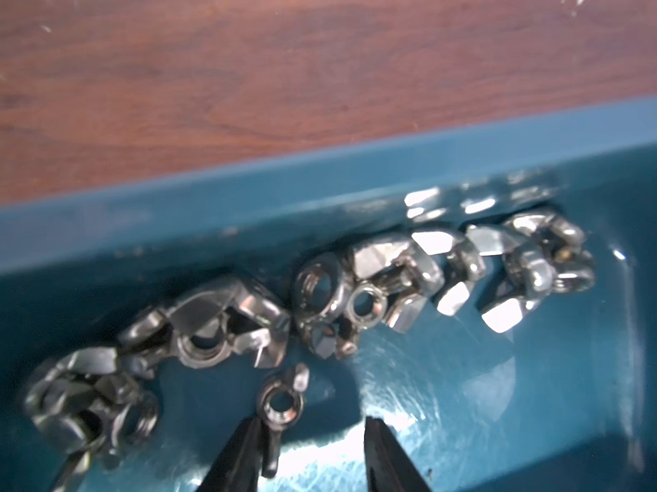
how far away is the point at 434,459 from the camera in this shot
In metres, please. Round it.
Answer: 0.10 metres
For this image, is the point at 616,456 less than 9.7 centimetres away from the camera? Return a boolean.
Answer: false
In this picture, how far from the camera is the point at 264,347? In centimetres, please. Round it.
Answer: 8 centimetres
